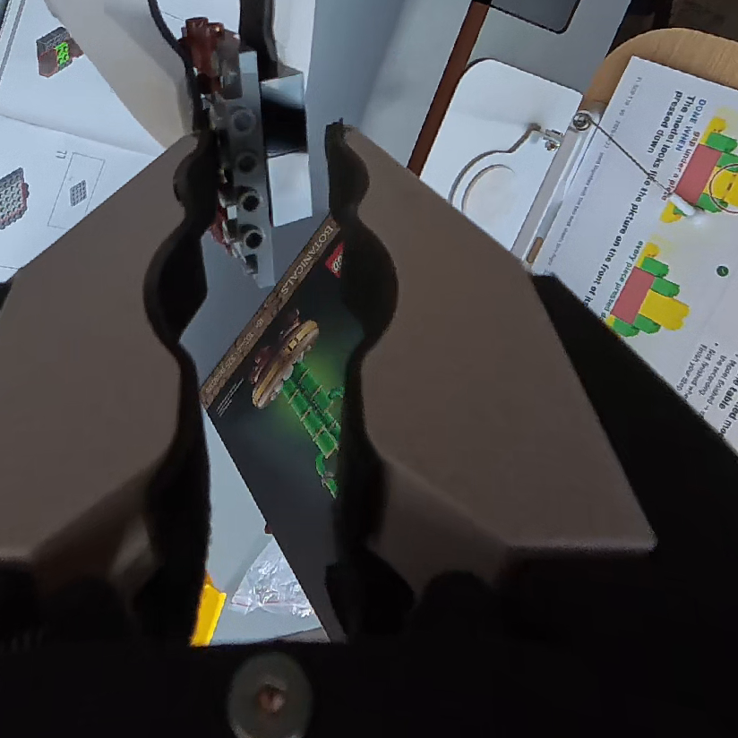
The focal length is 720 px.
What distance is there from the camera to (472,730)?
0.187ft

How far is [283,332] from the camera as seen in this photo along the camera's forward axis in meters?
0.563

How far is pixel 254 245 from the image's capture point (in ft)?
0.477

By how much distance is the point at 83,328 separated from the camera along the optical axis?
0.085m

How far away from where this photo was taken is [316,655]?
0.193 ft

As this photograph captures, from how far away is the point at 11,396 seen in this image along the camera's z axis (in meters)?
0.077

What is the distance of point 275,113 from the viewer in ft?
0.439
